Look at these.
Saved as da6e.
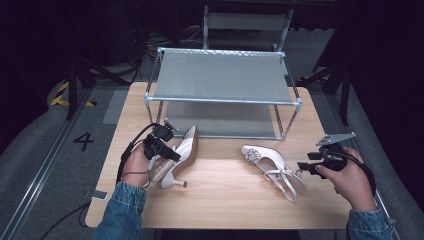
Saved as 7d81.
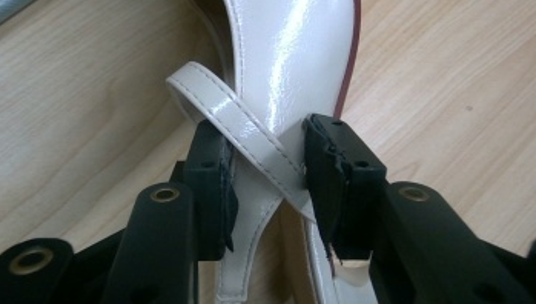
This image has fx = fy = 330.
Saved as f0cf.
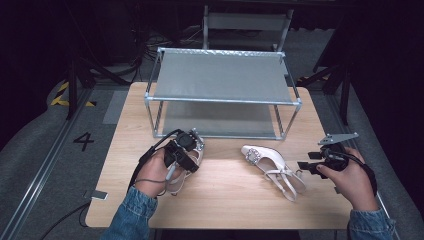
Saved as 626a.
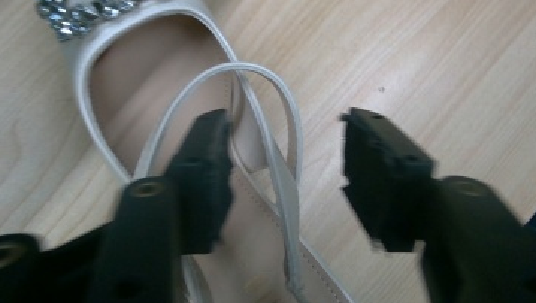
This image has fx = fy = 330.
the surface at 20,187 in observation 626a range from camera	16.4 cm
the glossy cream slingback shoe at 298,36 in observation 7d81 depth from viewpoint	11.5 cm
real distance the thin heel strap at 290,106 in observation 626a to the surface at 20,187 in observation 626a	14.6 cm
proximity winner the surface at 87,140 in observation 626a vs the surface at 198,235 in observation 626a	The surface at 198,235 in observation 626a
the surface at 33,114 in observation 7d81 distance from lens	14.1 cm
